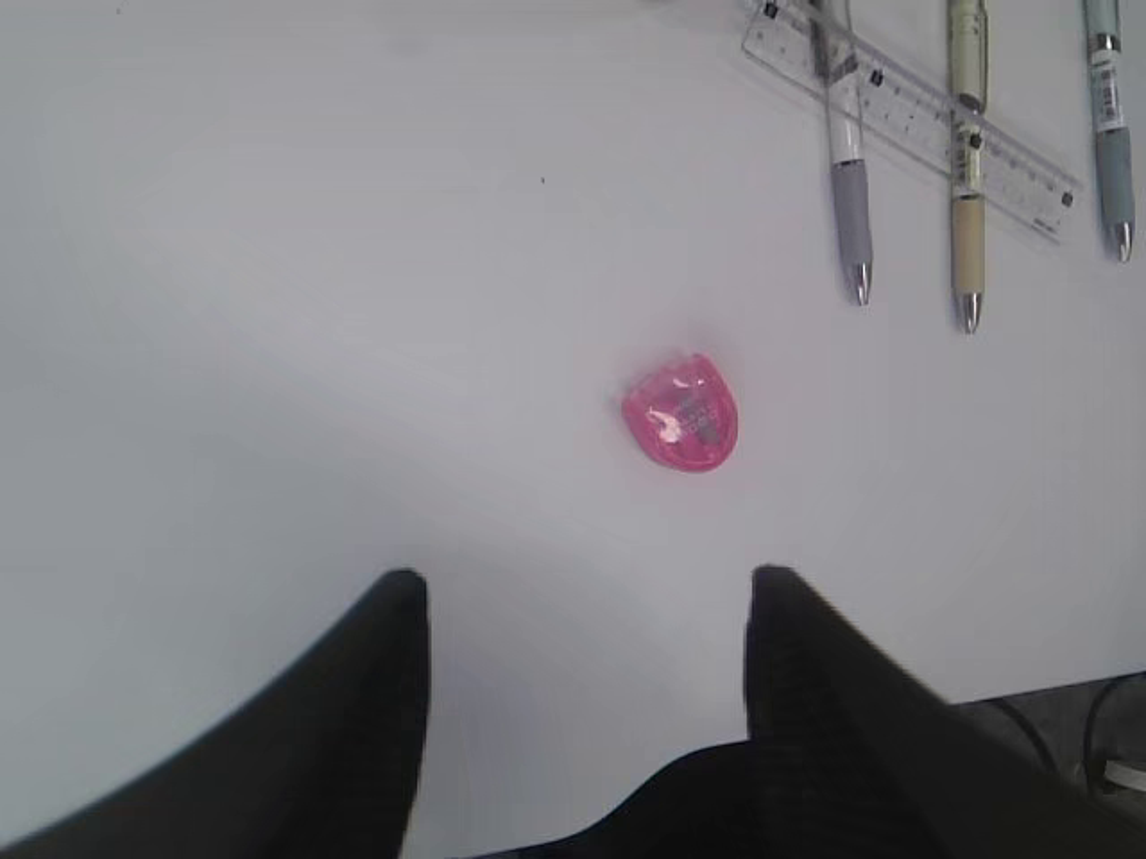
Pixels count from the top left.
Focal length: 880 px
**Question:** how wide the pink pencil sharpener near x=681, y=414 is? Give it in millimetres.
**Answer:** 38 mm

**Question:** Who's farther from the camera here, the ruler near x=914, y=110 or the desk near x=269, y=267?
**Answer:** the ruler

